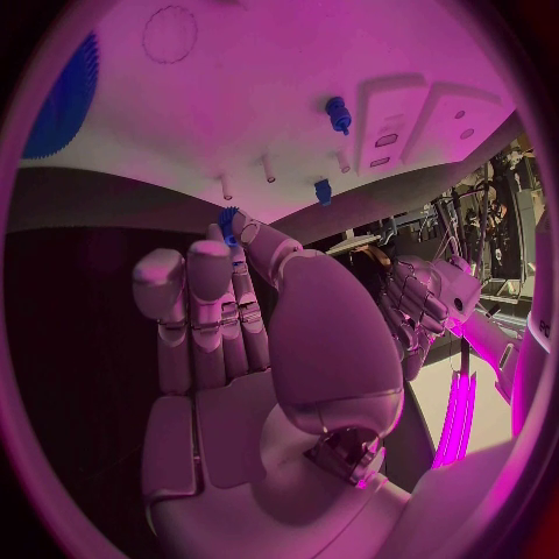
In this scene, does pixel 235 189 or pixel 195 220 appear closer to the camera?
pixel 235 189

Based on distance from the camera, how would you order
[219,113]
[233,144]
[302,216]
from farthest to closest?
[302,216] > [233,144] > [219,113]

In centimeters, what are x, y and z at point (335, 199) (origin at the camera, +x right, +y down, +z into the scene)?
(10.8, -11.3, 25.4)

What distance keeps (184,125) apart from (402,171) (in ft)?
0.91

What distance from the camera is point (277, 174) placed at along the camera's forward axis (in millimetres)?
148

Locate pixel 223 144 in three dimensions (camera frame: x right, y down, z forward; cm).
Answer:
(-3.7, -7.7, 9.3)

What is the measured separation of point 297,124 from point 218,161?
0.07m

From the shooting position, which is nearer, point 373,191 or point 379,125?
point 379,125

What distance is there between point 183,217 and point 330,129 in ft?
0.58

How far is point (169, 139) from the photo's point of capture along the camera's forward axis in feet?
0.23

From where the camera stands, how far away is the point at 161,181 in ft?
0.32

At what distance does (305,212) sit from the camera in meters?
0.29

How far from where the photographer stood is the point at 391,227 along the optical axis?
1089 mm

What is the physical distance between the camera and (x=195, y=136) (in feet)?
0.25

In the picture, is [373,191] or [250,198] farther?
[373,191]

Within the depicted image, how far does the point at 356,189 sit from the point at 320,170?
10.8 centimetres

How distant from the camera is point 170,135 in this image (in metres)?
0.07

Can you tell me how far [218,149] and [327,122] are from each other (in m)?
0.08

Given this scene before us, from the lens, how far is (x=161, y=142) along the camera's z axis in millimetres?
69

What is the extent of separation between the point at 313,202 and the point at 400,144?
0.15 metres

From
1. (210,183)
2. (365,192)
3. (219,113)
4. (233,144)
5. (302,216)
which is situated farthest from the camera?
(302,216)

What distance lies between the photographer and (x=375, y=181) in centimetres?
20.2

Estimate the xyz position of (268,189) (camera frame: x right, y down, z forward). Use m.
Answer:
(-0.008, -0.085, 0.173)
